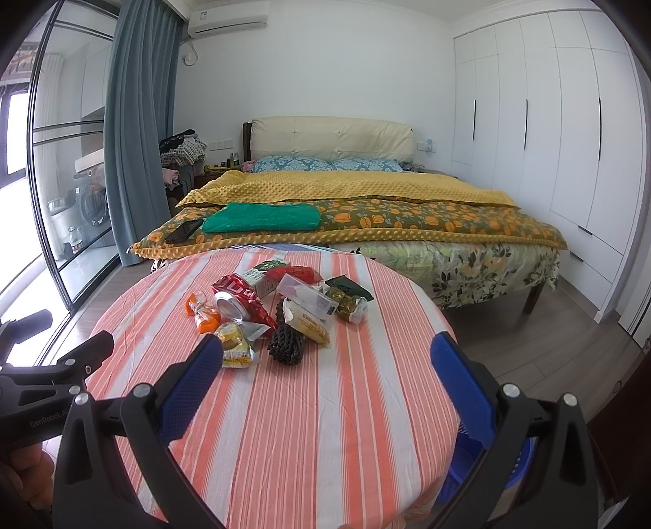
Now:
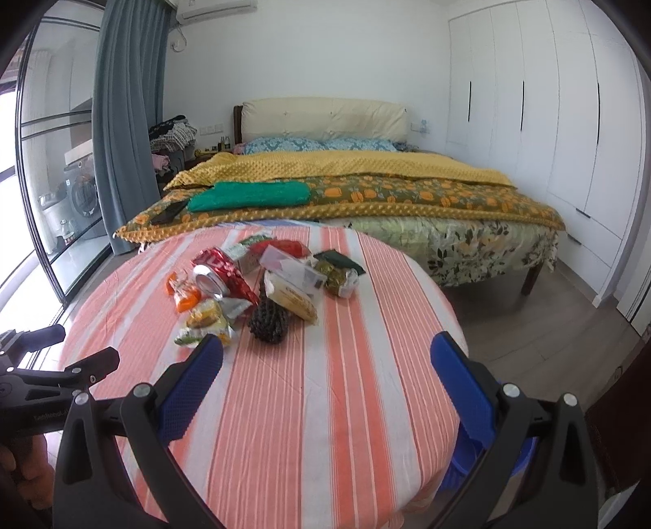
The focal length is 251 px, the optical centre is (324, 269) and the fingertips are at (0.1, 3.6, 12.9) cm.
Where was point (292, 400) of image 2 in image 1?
[308, 416]
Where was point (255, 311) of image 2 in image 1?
[274, 335]
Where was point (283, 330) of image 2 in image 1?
[300, 353]
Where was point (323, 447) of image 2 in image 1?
[335, 457]
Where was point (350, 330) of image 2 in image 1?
[360, 353]
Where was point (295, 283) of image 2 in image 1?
[309, 309]
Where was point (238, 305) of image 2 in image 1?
[257, 329]
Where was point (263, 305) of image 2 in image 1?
[281, 330]
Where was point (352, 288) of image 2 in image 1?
[362, 315]
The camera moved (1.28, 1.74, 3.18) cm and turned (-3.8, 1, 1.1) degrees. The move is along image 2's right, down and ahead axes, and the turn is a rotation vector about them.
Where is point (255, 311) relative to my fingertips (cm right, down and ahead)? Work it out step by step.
In image 1: (274, 335)
Lens distortion: small
With the camera's turn undone = (274, 335) rotated by (3.8, -1, -1.1) degrees = (271, 319)
Disparity in x = 271 − 255 = 16 px
Pixels from centre = 271 − 324 = -53 px
Depth = (focal length × move right − pixels from centre × move ahead) ÷ disparity = (251 × 1.28 − (-53) × 3.18) ÷ 16 = (321.28 − (-168.54)) ÷ 16 = 489.82 ÷ 16 = 30.6 cm
Right of the camera ≈ -8.7 cm
Down from the camera ≈ 5.4 cm
Offset = (right, down, depth) − fingertips = (-8.7, 5.4, 30.6) − (0.1, 3.6, 12.9) = (-8.8, 1.8, 17.7) cm
Would closing now pinch that exact spot? no
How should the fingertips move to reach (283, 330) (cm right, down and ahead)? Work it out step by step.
In image 1: (300, 353)
Lens distortion: small
With the camera's turn undone = (300, 353) rotated by (3.8, -1, -1.1) degrees = (298, 335)
Disparity in x = 298 − 283 = 15 px
Pixels from centre = 298 − 324 = -26 px
Depth = (focal length × move right − pixels from centre × move ahead) ÷ disparity = (251 × 1.28 − (-26) × 3.18) ÷ 15 = (321.28 − (-82.68)) ÷ 15 = 403.96 ÷ 15 = 26.9 cm
Right of the camera ≈ -4.6 cm
Down from the camera ≈ 6.7 cm
Offset = (right, down, depth) − fingertips = (-4.6, 6.7, 26.9) − (0.1, 3.6, 12.9) = (-4.7, 3.1, 14.0) cm
Would closing now pinch that exact spot? no
